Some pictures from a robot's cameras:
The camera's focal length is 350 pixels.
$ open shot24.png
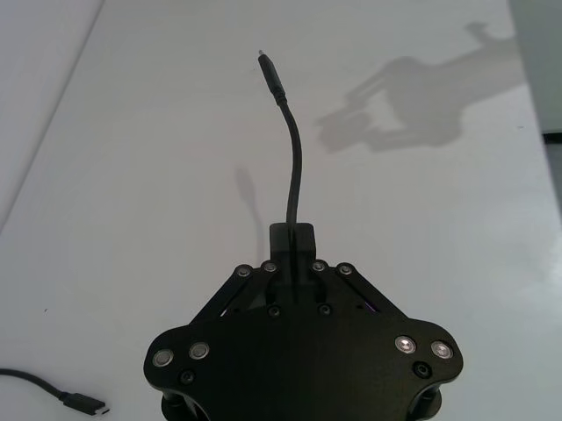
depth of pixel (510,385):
22.2 cm.
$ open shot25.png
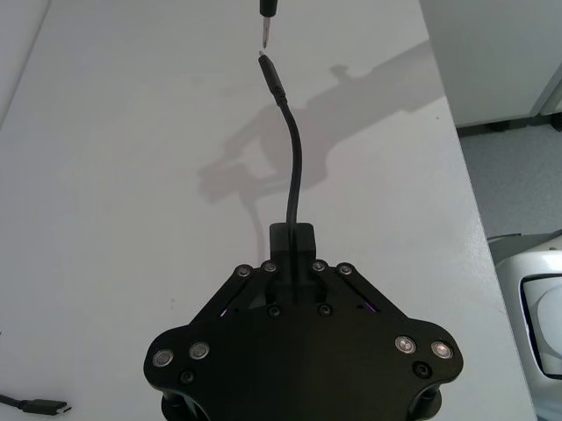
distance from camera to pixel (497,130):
121.7 cm.
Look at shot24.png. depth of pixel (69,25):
58.6 cm.
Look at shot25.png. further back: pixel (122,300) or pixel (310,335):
Pixel (122,300).
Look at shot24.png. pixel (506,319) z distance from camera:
23.9 cm.
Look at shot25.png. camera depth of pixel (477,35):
88.6 cm.
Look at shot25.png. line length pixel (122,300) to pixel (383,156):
28.2 cm.
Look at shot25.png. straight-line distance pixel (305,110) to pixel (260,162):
8.0 cm.
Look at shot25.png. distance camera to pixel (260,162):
35.8 cm.
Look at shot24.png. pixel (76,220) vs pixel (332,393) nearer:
Pixel (332,393).
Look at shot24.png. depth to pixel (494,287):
25.0 cm.
